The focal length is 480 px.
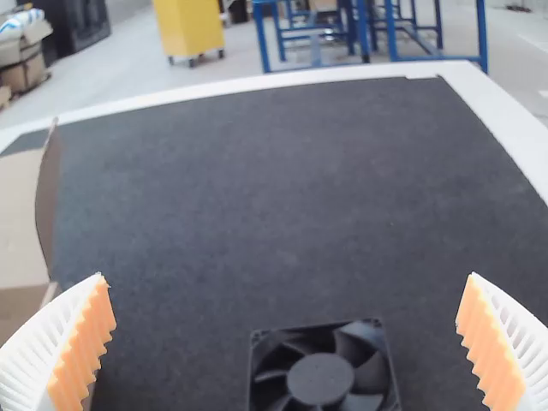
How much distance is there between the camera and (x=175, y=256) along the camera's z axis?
0.471m

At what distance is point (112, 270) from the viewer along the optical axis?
0.464 metres

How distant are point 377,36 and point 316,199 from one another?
455.0 cm

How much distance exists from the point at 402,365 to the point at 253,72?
13.669ft

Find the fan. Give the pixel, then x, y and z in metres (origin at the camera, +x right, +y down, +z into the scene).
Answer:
[324, 370], at (0.028, 0.098, 0.285)

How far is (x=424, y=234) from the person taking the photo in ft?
1.457

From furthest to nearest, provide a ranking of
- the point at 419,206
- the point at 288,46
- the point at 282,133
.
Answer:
the point at 288,46, the point at 282,133, the point at 419,206

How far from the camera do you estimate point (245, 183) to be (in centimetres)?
58.8

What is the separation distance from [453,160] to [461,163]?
0.043 ft

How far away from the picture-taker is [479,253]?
0.404 metres

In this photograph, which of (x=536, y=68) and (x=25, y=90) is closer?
(x=536, y=68)

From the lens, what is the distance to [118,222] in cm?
55.2

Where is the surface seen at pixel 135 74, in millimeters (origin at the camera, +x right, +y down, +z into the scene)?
(-1660, -1626, 4972)

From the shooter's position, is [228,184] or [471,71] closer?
[228,184]

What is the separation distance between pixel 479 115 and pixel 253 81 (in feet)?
1.727

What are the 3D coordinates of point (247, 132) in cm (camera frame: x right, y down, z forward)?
(-5.2, -13.3, 74.5)

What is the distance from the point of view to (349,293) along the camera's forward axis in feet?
1.272

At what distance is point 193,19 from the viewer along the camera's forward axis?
460.5 cm
